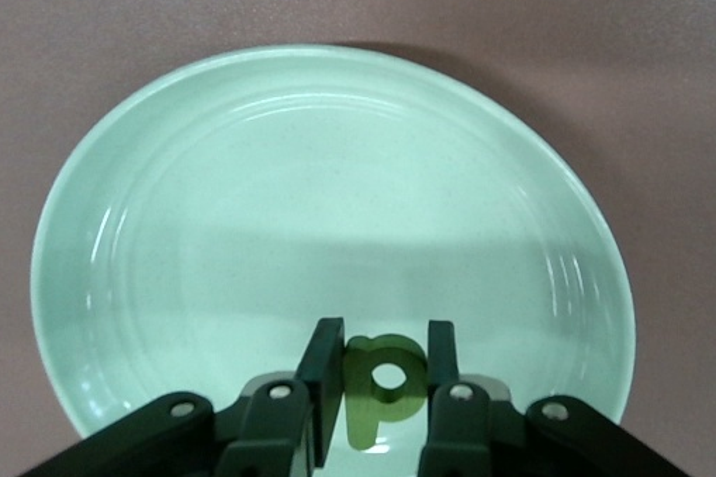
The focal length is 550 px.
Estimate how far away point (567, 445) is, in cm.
9.9
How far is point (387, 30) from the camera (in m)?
0.175
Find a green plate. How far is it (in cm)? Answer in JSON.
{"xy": [275, 187], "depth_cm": 18.9}
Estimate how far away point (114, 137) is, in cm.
16.7
